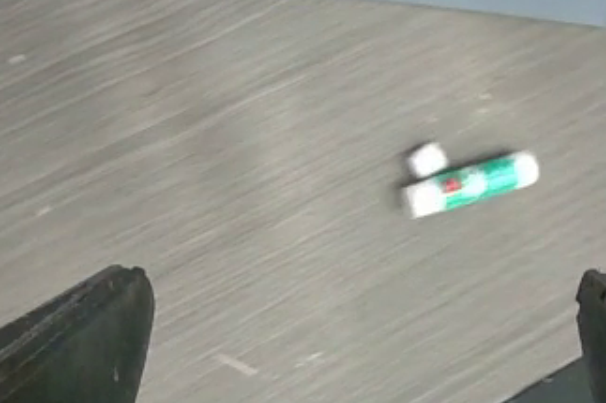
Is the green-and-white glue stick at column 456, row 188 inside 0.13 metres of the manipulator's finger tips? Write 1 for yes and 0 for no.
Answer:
0
